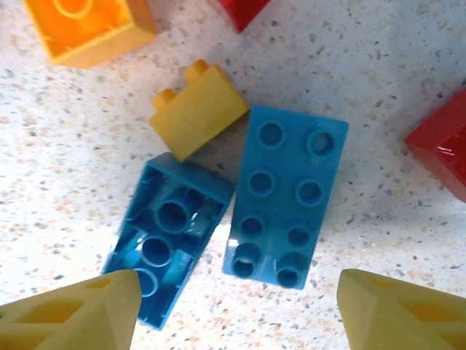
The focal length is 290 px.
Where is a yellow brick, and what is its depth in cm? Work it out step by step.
Position in the image: (198, 109)
Opposite edges: (158, 135), (229, 80)
Size in the image = √((229 - 158)² + (135 - 80)²) = 90 px
Real size ≈ 3.1 cm
Distance from the camera = focal length · real size / size in the image = 290 · 3.1 / 90 = 10.0 cm
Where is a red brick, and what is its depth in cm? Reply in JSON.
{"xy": [444, 146], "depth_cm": 8.9}
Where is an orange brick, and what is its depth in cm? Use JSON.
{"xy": [87, 25], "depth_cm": 9.5}
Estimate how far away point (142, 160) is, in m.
0.121
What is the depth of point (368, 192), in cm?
11.3
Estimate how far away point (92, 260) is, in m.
0.138
